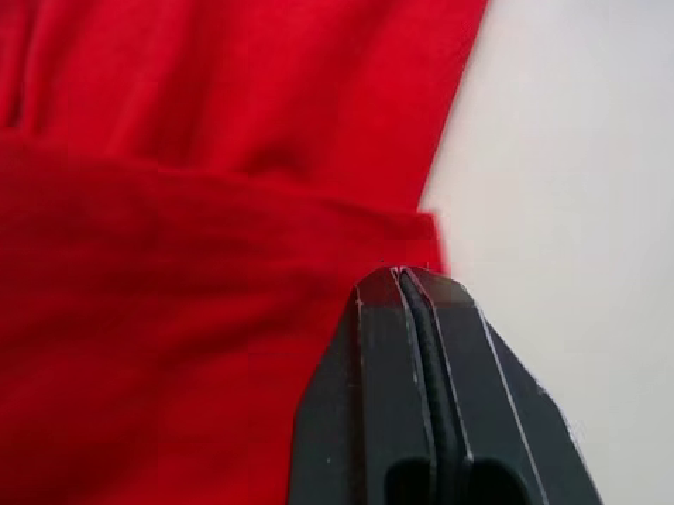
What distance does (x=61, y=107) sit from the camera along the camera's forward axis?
12.6 cm

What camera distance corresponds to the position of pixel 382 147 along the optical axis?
121 mm

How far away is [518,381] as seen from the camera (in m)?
0.064

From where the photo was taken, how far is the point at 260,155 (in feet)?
0.375

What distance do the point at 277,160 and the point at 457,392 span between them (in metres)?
0.069

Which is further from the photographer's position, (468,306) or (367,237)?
(367,237)

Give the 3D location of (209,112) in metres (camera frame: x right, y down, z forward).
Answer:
(-0.028, -0.031, 0.122)

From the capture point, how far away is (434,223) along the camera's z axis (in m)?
0.115

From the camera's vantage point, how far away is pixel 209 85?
125 mm

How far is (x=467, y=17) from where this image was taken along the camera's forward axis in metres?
0.139

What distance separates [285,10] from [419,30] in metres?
0.034

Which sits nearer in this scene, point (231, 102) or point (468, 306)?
point (468, 306)

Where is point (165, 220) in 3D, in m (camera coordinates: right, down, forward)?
(-0.031, -0.006, 0.102)

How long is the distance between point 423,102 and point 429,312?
0.233 ft

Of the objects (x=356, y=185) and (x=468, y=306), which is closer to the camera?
(x=468, y=306)

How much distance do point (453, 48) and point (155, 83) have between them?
7.2 centimetres

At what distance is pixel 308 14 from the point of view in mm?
133

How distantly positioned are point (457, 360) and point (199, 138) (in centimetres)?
7.9

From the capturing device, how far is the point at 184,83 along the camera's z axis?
0.406ft

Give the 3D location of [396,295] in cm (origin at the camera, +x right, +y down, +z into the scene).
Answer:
(0.8, 0.6, 7.7)
